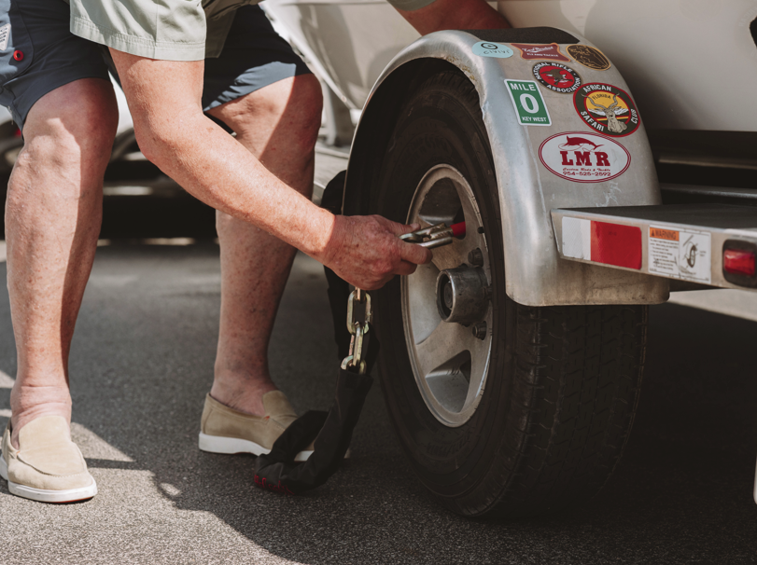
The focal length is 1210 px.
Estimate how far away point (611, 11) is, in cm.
196.1
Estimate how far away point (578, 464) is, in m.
1.91
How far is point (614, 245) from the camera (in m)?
1.70
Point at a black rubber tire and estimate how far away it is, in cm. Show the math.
Position in the image: (530, 361)
Opposite edges: (418, 85), (556, 506)
Apparent size = sqrt((556 - 418)**2 + (506 - 85)**2) = 443 px
True size ~ 70.0 cm
Distance = focal length * true size / apparent size = 1210 * 70.0 / 443 = 191.2 cm
